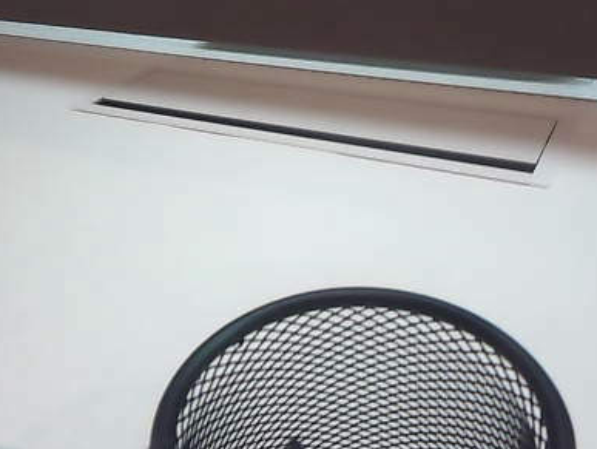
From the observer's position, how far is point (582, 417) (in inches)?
11.09

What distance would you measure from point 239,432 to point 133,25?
61.4 cm

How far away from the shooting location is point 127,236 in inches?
16.52

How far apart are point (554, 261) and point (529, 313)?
4.9cm

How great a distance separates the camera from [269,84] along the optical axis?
0.633 m

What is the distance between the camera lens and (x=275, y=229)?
0.417 metres

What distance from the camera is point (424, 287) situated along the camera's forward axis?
35.9 centimetres

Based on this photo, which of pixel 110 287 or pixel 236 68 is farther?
pixel 236 68

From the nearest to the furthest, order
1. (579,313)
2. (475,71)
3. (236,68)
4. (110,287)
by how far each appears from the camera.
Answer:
(579,313)
(110,287)
(475,71)
(236,68)

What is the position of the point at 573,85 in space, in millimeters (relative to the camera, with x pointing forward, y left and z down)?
(583, -229, -116)

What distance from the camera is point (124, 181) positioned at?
19.01 inches

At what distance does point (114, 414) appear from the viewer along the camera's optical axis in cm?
29.7

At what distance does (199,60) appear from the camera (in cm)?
70.3

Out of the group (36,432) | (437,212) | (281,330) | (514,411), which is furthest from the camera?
(437,212)

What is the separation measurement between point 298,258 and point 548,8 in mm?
298

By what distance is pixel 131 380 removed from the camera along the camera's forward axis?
313 mm

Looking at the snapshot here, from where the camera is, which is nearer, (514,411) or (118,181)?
(514,411)

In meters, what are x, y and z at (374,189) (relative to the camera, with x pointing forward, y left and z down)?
(0.452, -0.049, -0.023)

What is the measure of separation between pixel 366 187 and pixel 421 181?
0.037 m

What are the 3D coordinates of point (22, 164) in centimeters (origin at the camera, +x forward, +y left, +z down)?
(51.5, 20.3, -4.4)

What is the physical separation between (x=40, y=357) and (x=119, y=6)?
1.590 ft

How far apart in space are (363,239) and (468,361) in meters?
0.220

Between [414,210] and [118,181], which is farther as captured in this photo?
[118,181]
